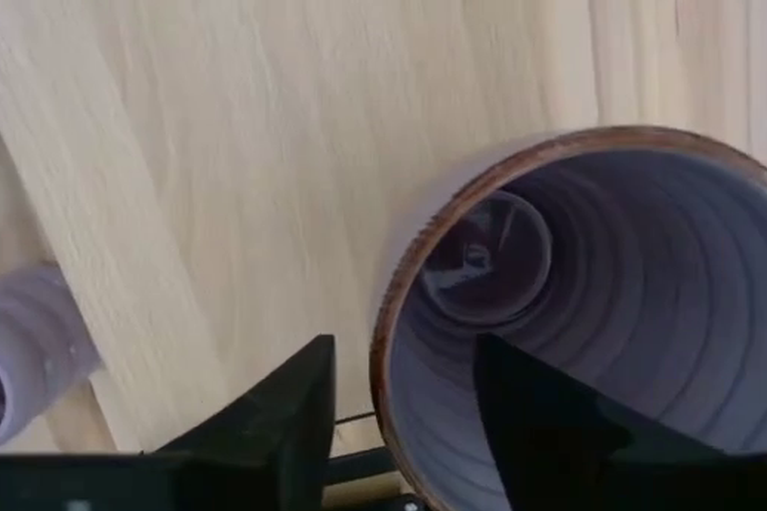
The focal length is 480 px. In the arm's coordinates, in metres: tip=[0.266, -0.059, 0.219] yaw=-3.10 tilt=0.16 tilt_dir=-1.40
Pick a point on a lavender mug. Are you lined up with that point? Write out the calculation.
Lavender mug: at (606, 298)
Where the gripper would land: (398, 276)
Error right in the image: about 0.065 m
Error up in the image: about 0.001 m
Image right, in the arm's axes = (cos(yaw), sin(yaw)) = (cos(-3.10), sin(-3.10)) = (-0.999, -0.042)
Image up, in the arm's axes = (-sin(yaw), cos(yaw)) = (0.042, -0.999)
Move = error right * image right + error up * image up = 0.065 * (-0.999, -0.042) + 0.001 * (0.042, -0.999) = (-0.065, -0.004) m
Goal = tip + move = (0.266, -0.059) + (-0.065, -0.004) = (0.201, -0.063) m
Distance to move = sqrt((-0.065)^2 + (-0.004)^2) = 0.065 m
Lined up (within 0.02 m)? 0.065 >= 0.02, so no
